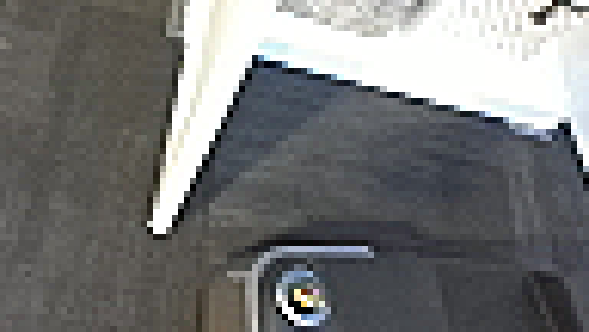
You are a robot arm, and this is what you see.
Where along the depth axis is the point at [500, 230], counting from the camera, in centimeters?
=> Roughly 105.1 centimeters
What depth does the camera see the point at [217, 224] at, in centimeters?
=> Roughly 86.0 centimeters
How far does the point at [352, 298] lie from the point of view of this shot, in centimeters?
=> Roughly 59.1 centimeters
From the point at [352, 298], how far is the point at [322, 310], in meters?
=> Roughly 0.045 meters
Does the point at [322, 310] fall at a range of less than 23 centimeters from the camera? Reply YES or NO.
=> NO
